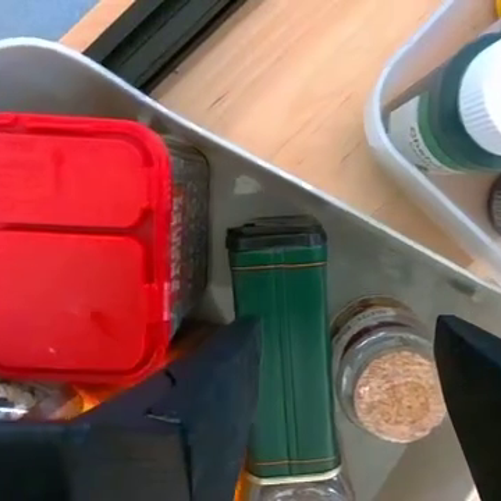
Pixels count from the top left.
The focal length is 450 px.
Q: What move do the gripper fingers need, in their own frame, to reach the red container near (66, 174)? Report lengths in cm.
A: left 6.5; up 3.8; forward 0.6
